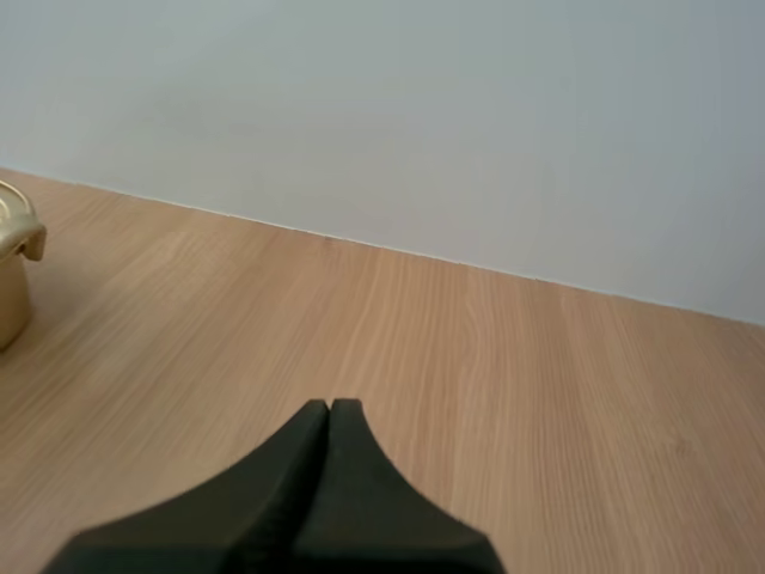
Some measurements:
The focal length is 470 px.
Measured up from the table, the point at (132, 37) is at 14.6 centimetres.
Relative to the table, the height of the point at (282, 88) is 12.7 centimetres.
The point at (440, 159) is 9.4 centimetres above the table.
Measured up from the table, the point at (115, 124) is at 7.0 centimetres.
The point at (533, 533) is 0.0 centimetres above the table.
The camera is 22.0 centimetres above the table.
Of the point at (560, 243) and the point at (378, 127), the point at (560, 243) is lower.
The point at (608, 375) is 0.0 centimetres above the table.
